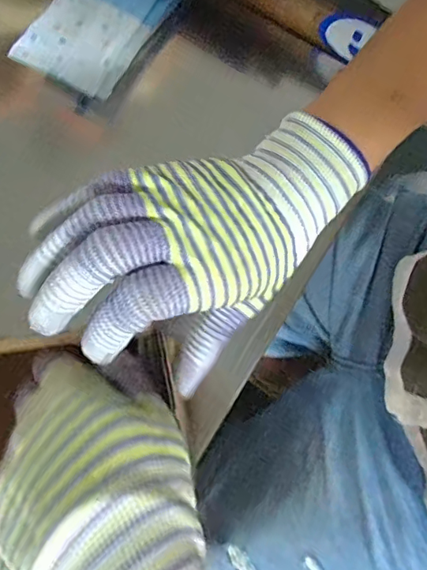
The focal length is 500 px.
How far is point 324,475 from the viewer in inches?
20.86

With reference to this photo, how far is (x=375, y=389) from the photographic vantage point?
1.563 ft

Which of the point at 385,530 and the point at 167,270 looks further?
the point at 385,530

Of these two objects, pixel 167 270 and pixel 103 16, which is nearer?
pixel 167 270

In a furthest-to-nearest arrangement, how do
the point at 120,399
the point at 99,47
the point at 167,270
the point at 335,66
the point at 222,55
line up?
the point at 222,55, the point at 335,66, the point at 99,47, the point at 120,399, the point at 167,270

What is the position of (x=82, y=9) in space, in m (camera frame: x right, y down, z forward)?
(-0.116, -0.241, 0.406)

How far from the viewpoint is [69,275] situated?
0.206 meters

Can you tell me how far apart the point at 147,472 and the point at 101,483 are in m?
0.019

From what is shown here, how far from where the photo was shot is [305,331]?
552 mm

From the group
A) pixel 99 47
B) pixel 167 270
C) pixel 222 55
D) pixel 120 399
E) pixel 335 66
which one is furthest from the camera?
pixel 222 55

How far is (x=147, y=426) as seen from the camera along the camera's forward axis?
22.4 centimetres

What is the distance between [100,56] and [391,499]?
461 millimetres

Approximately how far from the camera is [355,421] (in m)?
0.497

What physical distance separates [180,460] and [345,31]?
1.238 ft

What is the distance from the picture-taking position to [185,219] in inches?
8.45

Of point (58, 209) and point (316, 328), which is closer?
point (58, 209)

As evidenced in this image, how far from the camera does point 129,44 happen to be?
1.353 ft

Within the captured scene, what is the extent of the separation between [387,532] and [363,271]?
0.743 feet

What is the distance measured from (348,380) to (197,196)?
337mm

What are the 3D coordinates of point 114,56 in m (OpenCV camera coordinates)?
(-0.086, -0.197, 0.406)

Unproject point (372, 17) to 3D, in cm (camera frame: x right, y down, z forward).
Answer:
(13.6, -22.7, 38.9)

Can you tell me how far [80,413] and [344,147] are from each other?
7.09 inches

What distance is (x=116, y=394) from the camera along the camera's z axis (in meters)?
0.236
